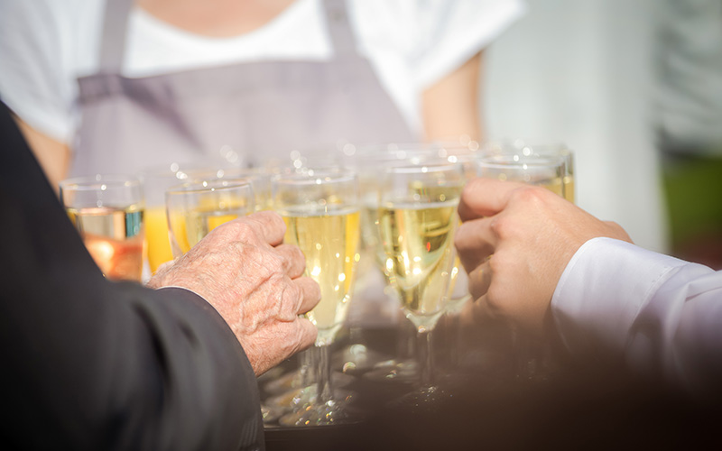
Q: How long do you think the glass of champagne at x=326, y=263 is?
A. 25cm
B. 12cm
C. 9cm
D. 18cm
A: D
Q: How far back from the lens is the glass of champagne at x=326, y=263?
A. 20cm
B. 33cm
C. 12cm
D. 55cm
A: D
